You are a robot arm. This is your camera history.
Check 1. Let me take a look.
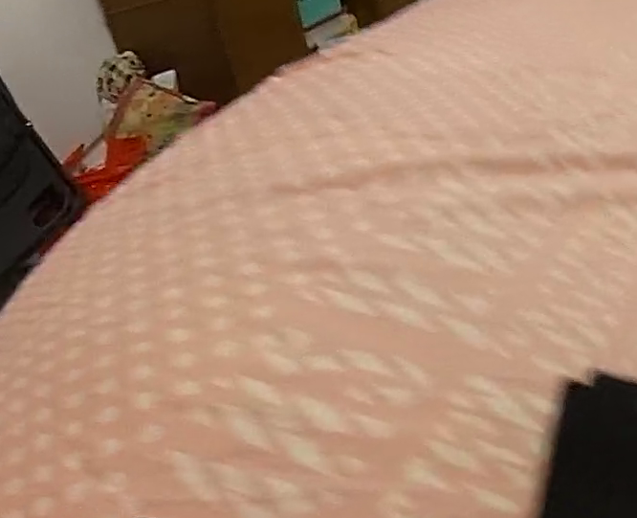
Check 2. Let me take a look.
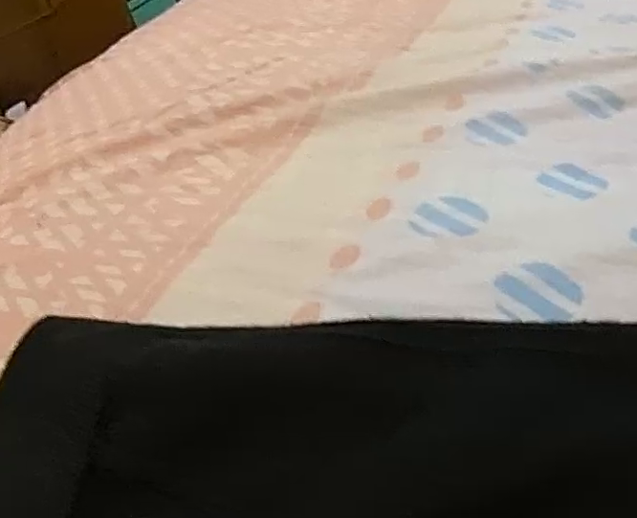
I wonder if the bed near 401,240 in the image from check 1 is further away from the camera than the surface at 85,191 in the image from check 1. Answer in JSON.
{"result": false}

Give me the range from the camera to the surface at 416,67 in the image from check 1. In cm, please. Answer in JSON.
{"result_cm": 48.2}

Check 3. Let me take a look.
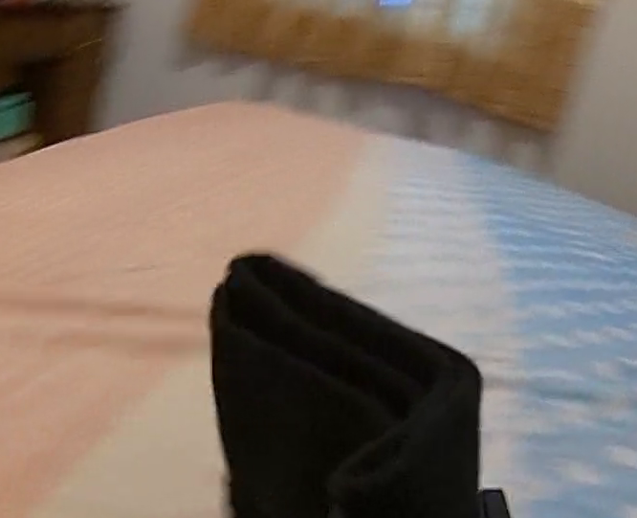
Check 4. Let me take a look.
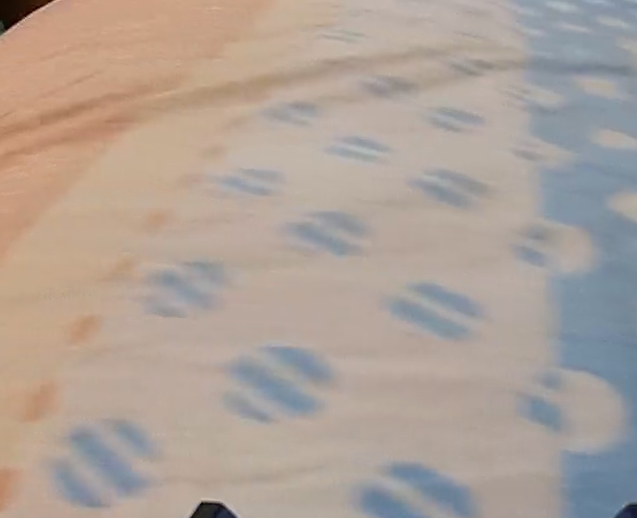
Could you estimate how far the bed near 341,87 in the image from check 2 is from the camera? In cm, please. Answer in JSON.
{"result_cm": 34.7}

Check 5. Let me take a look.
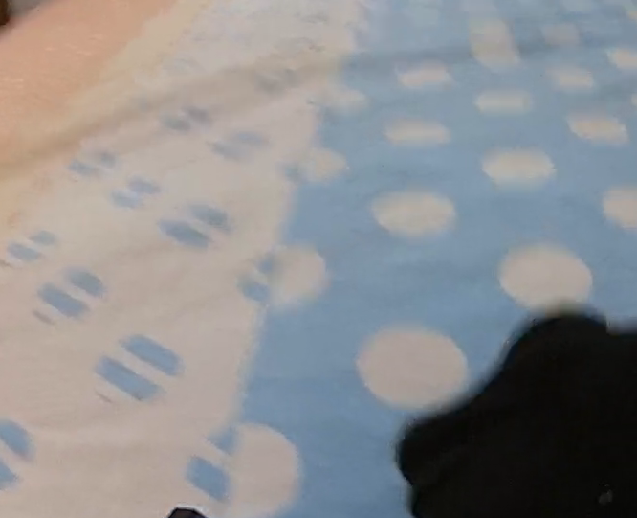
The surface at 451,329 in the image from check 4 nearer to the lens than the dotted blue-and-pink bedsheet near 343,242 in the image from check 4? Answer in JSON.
{"result": true}

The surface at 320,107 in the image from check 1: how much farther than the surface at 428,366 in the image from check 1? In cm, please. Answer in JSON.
{"result_cm": 22.4}

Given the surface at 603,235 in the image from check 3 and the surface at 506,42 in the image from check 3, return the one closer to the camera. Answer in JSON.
{"result": "surface at 603,235 in the image from check 3"}

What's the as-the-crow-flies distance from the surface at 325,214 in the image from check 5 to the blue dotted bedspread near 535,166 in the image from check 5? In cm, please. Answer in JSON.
{"result_cm": 9.4}

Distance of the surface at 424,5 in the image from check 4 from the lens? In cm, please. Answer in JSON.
{"result_cm": 48.4}

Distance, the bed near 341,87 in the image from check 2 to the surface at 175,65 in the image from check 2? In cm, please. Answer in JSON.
{"result_cm": 18.3}

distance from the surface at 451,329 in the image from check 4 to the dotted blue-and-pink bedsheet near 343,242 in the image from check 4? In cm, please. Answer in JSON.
{"result_cm": 5.9}

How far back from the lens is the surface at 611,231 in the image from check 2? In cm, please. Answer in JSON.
{"result_cm": 20.4}

